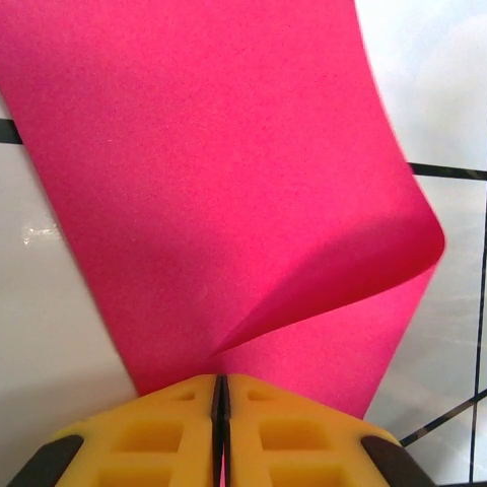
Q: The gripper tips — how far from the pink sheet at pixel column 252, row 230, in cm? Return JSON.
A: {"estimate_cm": 3.9}
